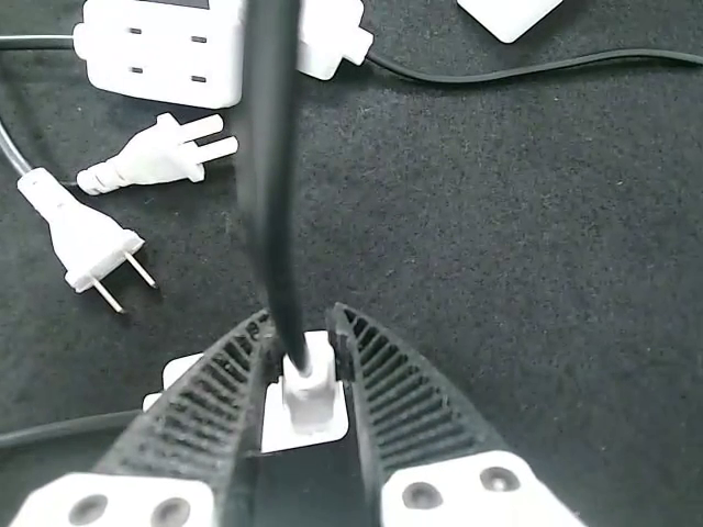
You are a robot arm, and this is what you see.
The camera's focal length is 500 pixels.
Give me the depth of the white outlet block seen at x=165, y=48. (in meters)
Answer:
0.161 m
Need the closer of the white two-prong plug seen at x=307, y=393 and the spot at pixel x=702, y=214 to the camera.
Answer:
The white two-prong plug seen at x=307, y=393
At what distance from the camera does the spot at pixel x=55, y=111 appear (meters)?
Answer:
0.181 m
